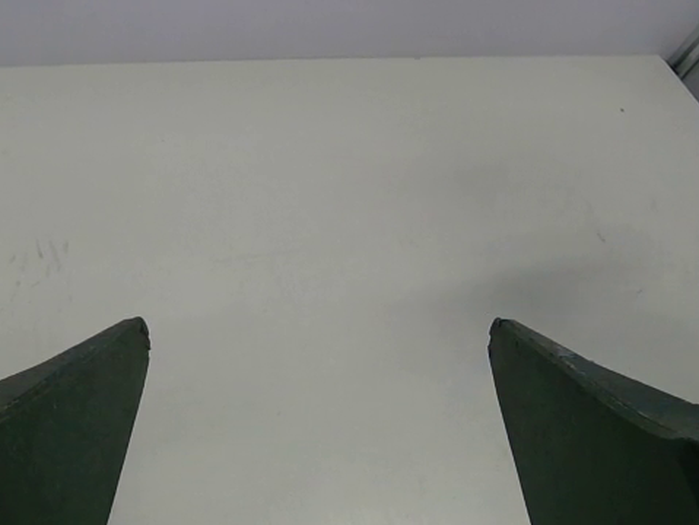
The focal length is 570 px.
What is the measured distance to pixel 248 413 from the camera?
0.425 metres

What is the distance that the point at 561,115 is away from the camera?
27.98 inches

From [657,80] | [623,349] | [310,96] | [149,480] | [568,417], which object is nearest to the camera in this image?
[568,417]

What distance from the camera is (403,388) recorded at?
46.6 cm

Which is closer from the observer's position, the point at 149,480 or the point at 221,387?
the point at 149,480

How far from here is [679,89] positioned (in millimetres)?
806

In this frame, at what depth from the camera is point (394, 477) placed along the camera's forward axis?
16.76 inches

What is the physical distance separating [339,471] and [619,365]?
0.283 m

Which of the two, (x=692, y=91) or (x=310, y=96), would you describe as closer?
(x=310, y=96)

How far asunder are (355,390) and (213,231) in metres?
0.186

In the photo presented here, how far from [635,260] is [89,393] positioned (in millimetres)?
607

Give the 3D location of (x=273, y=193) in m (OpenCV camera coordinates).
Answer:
(-0.072, -0.066, 0.542)

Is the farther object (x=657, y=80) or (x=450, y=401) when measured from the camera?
(x=657, y=80)

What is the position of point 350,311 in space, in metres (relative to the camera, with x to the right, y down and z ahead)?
(0.001, 0.042, 0.493)

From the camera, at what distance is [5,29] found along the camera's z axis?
1.710 feet

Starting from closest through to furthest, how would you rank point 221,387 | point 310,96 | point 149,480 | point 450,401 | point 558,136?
point 149,480, point 221,387, point 450,401, point 310,96, point 558,136

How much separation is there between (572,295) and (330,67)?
36.3cm

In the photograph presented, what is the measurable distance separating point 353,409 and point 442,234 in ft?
0.669

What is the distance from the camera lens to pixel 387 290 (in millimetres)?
513

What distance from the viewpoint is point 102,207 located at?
1.607ft

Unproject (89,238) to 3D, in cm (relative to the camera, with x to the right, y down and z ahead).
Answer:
(-21.9, -2.0, 47.1)

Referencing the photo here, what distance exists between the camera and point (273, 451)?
16.31 inches

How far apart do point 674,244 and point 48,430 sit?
0.676 meters
